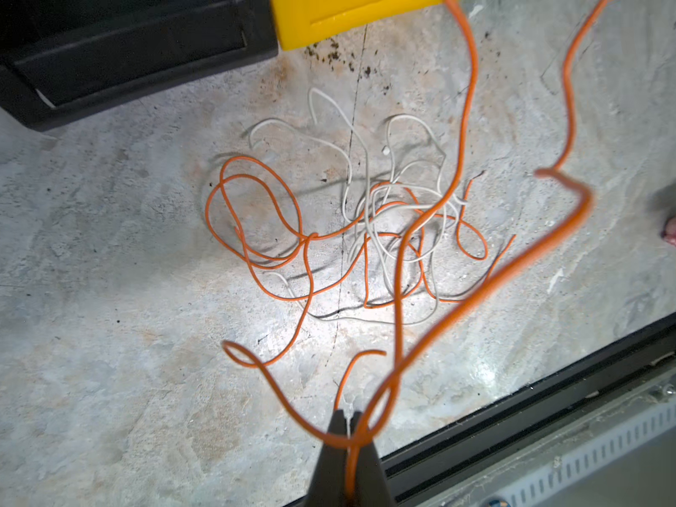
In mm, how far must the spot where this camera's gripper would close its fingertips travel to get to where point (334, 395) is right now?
133

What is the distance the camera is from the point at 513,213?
222mm

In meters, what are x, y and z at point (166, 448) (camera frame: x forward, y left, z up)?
(0.197, 0.119, -0.127)

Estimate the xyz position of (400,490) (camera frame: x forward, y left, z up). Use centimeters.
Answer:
(24.0, -5.5, -19.2)

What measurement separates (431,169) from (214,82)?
0.147 metres

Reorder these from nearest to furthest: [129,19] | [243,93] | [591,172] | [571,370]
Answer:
[129,19]
[243,93]
[591,172]
[571,370]

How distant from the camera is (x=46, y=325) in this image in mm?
171

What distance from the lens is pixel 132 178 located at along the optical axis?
0.168 m

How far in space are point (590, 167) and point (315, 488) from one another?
0.293m

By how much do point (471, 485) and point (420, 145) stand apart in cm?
28.2

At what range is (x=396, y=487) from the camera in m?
0.239

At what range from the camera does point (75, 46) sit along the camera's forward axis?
0.393 feet

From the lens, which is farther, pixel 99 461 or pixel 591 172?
pixel 591 172

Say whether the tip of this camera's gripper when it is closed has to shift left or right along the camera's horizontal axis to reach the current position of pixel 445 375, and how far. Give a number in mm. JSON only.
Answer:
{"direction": "right", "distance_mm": 88}

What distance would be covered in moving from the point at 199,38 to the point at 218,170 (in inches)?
2.47

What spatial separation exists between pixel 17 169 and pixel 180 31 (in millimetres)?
117

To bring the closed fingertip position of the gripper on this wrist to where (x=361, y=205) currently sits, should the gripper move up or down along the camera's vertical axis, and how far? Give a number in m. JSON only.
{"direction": "up", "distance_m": 0.083}

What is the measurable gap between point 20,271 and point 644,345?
0.507 m

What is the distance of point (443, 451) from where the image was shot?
244mm

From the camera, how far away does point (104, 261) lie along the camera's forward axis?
0.564ft

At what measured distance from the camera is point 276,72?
6.87 inches

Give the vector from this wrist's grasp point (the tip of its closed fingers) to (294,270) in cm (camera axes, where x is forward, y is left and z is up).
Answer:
(10.2, 3.1, 4.2)

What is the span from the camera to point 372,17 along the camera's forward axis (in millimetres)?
152

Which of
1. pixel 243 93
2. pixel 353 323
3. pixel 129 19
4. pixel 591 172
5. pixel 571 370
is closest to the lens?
pixel 129 19

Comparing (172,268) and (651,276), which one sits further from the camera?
(651,276)

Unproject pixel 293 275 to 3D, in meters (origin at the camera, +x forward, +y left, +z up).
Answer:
(0.195, 0.031, -0.014)
